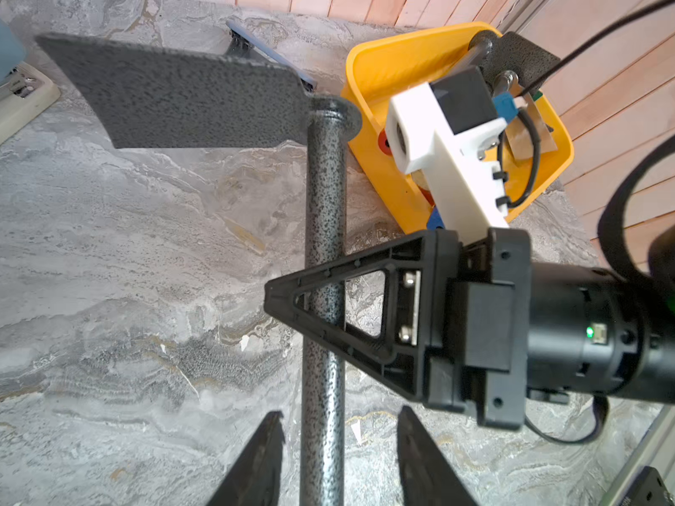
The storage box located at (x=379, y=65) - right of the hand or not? yes
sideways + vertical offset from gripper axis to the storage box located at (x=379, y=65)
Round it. right by 2 inches, up by 5 inches
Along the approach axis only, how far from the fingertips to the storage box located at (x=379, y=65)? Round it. about 14 inches
